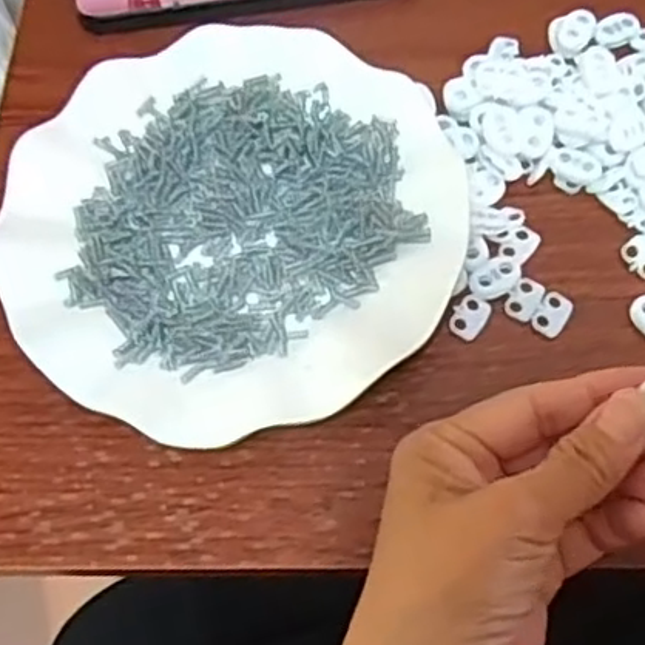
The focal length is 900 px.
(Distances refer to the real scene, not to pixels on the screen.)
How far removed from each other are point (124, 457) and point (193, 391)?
0.040 m

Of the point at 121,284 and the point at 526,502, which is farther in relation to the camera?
the point at 121,284

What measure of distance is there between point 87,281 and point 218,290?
2.05 inches

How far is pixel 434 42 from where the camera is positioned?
432mm

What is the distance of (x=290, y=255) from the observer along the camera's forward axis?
374mm

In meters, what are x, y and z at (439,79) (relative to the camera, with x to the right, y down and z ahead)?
(0.054, -0.111, 0.414)

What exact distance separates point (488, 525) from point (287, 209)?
0.186 meters

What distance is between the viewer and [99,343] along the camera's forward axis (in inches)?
13.95

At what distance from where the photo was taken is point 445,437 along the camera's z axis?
28.4 centimetres

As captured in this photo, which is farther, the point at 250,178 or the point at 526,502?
the point at 250,178

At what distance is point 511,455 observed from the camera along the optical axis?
286 millimetres

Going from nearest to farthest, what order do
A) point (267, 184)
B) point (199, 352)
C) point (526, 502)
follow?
point (526, 502), point (199, 352), point (267, 184)

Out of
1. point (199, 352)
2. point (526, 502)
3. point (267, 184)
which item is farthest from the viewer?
point (267, 184)

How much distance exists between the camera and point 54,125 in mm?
399

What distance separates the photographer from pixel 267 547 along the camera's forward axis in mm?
333

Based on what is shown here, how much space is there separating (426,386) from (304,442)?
0.175 feet

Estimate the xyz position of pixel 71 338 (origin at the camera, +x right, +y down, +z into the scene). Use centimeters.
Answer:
(-9.6, 0.6, 35.4)

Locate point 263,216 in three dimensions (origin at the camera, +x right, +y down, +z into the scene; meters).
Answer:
(-0.025, -0.044, 0.385)

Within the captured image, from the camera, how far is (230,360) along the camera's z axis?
35.2 cm

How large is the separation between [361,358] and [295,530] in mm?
69

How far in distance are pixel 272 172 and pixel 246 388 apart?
102mm

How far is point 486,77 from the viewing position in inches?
15.55
